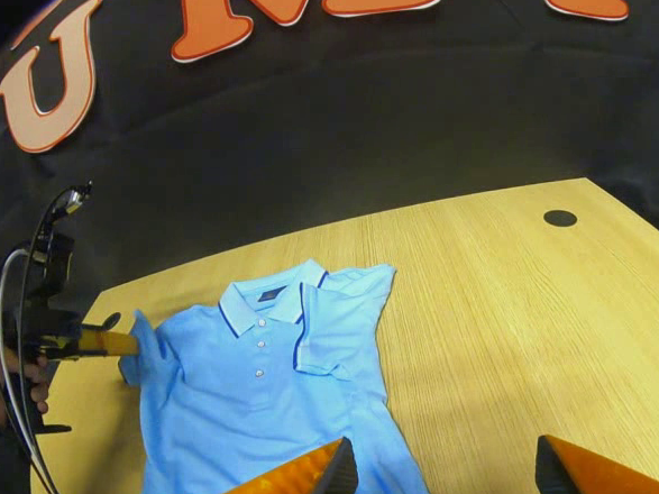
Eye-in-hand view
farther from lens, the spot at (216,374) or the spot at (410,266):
the spot at (410,266)
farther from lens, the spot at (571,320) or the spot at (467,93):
the spot at (467,93)
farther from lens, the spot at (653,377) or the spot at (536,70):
the spot at (536,70)
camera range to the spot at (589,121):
452 mm
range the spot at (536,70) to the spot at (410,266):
379 mm
